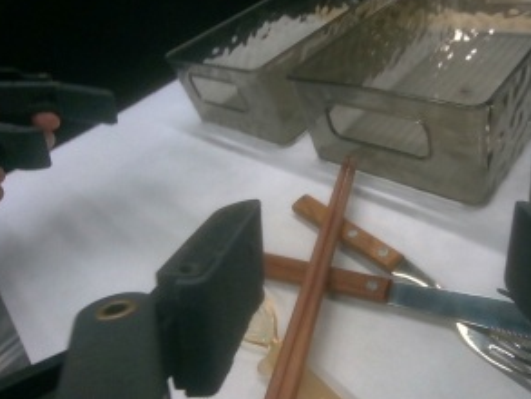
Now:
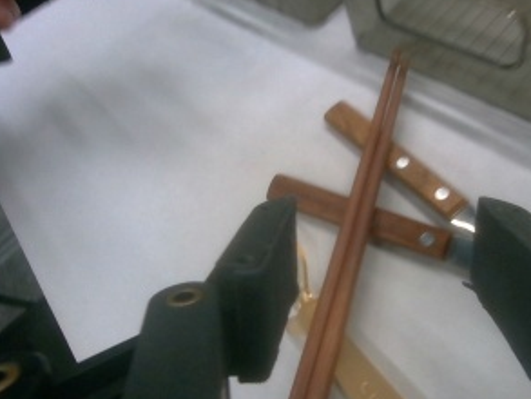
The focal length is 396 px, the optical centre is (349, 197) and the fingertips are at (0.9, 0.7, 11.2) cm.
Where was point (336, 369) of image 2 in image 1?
[298, 393]
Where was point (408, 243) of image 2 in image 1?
[358, 291]
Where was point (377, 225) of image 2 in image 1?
[333, 280]
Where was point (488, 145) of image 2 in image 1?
[420, 218]
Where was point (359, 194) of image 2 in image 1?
[318, 256]
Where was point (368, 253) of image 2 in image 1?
[325, 303]
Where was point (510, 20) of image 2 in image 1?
[417, 127]
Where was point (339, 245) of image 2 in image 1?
[301, 296]
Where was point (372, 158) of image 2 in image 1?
[328, 231]
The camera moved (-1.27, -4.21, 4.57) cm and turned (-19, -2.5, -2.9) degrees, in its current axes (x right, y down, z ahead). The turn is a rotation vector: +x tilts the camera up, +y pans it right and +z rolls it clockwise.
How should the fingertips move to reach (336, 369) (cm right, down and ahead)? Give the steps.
In image 1: (298, 393)
Lens distortion: small
Without the rotation = (298, 393) rotated by (19, 2.5, 2.9) degrees = (314, 245)
Shift in y = 245 - 369 = -124 px
Pixels from centre = 245 - 197 = 48 px
Depth = (focal length * move down - pixels from centre * move ahead) / shift = (396 * (-4.21) - 48 * 4.57) / (-124) = (-1667.16 - 219.36) / (-124) = -1886.52 / (-124) = 15.2 cm
Right of the camera = (x - centre x) * depth / focal length = (336 - 349) * 15.2 / 396 = -0.5 cm
Down from the camera = (y - centre y) * depth / focal length = (369 - 197) * 15.2 / 396 = 6.6 cm
Offset = (right, down, depth) - fingertips = (-0.5, 6.6, 15.2) - (0.9, 0.7, 11.2) = (-1.4, 5.9, 4.0) cm
Between the fingers? no
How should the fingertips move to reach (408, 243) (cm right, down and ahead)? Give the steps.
In image 1: (358, 291)
Lens distortion: small
Without the rotation = (358, 291) rotated by (19, 2.5, 2.9) degrees = (374, 159)
Shift in y = 159 - 243 = -84 px
Pixels from centre = 159 - 197 = -38 px
Depth = (focal length * move down - pixels from centre * move ahead) / shift = (396 * (-4.21) - (-38) * 4.57) / (-84) = (-1667.16 - (-173.66)) / (-84) = -1493.5 / (-84) = 17.8 cm
Right of the camera = (x - centre x) * depth / focal length = (408 - 349) * 17.8 / 396 = 2.7 cm
Down from the camera = (y - centre y) * depth / focal length = (243 - 197) * 17.8 / 396 = 2.1 cm
Offset = (right, down, depth) - fingertips = (2.7, 2.1, 17.8) - (0.9, 0.7, 11.2) = (1.8, 1.4, 6.6) cm
Between the fingers? no
